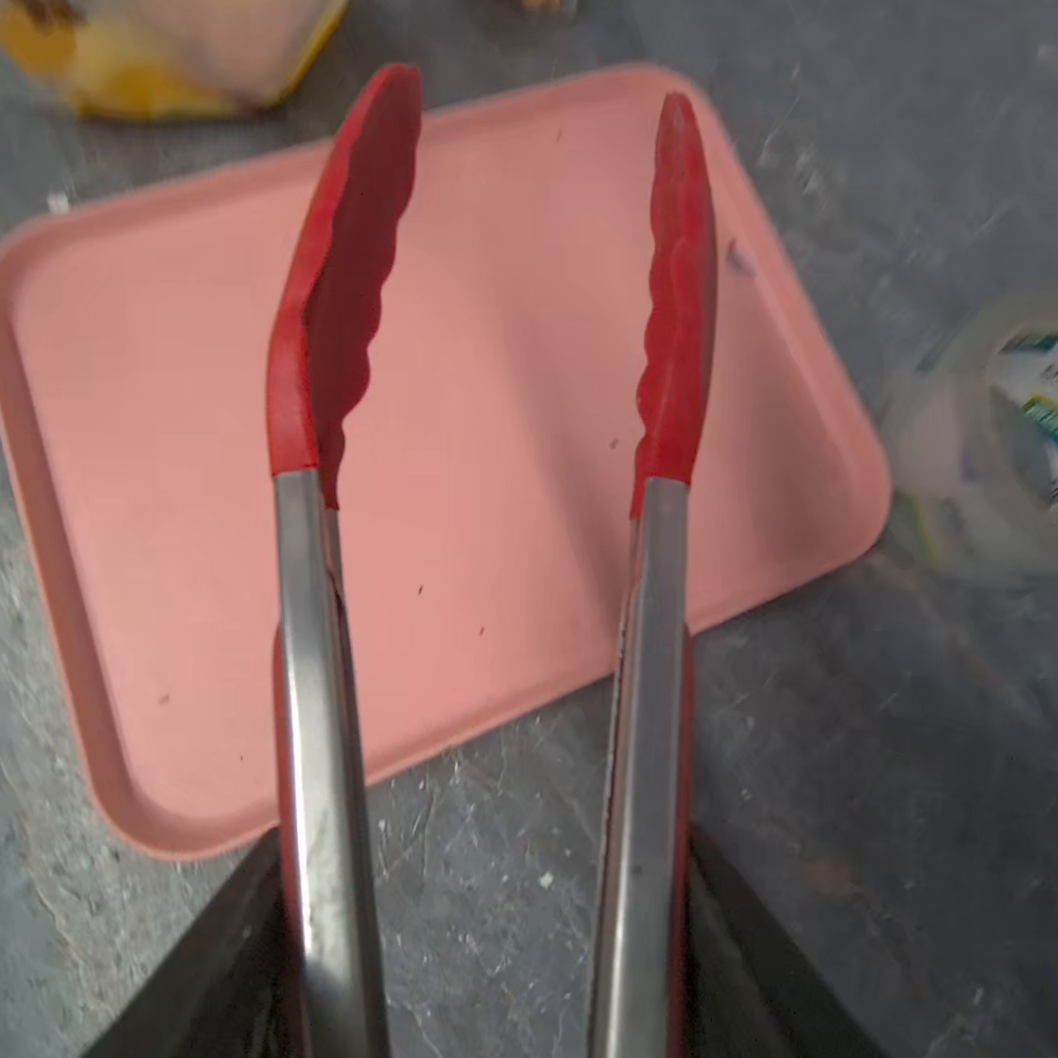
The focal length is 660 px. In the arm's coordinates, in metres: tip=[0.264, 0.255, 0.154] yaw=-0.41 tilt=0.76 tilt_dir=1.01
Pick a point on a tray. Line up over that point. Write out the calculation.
Tray: pixel (125, 296)
Going straight down, the gripper lands at: (433, 781)
Error right in the picture ≈ -0.122 m
Error up in the picture ≈ 0.164 m
Picture right, in the arm's axes = (cos(yaw), sin(yaw)) = (cos(-0.41), sin(-0.41)) = (0.917, -0.399)
Picture up, in the arm's axes = (-sin(yaw), cos(yaw)) = (0.399, 0.917)
Move = error right * picture right + error up * picture up = -0.122 * (0.917, -0.399) + 0.164 * (0.399, 0.917) = (-0.046, 0.199) m
New position = tip + move = (0.264, 0.255) + (-0.046, 0.199) = (0.218, 0.454) m
Length of the move = sqrt((-0.046)^2 + 0.199^2) = 0.204 m
Already lined up (within 0.02 m)? 0.204 >= 0.02, so no
